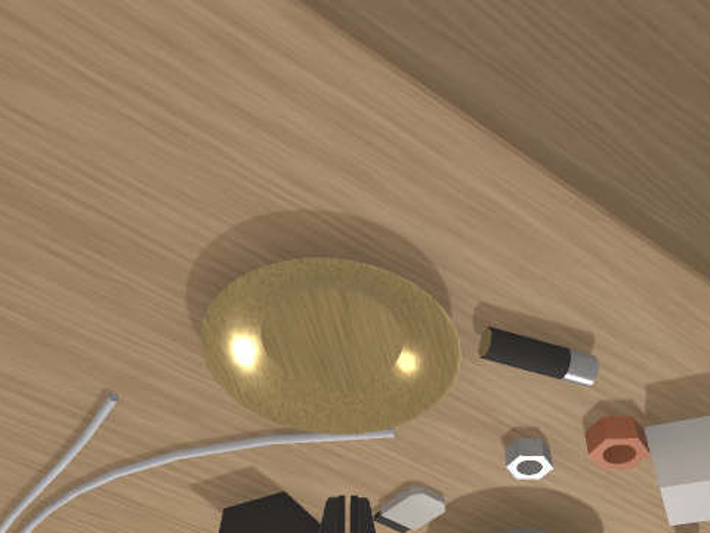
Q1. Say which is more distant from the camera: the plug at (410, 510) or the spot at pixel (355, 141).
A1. the plug at (410, 510)

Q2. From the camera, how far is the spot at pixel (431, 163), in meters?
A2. approximately 0.372 meters

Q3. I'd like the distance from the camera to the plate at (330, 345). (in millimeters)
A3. approximately 455 millimeters

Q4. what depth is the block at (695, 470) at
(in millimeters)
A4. approximately 459 millimeters

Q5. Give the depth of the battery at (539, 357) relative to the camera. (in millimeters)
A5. approximately 433 millimeters

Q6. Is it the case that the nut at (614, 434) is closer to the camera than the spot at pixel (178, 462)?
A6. yes

